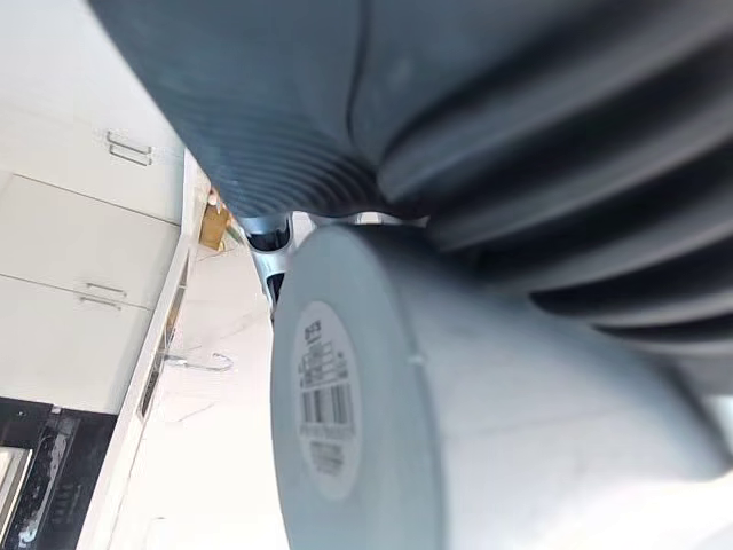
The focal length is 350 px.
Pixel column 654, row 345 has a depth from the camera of 6 centimetres.
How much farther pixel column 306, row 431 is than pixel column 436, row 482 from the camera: 3 centimetres.
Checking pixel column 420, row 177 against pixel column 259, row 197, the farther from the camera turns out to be pixel column 259, row 197.
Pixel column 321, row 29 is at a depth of 5 centimetres.
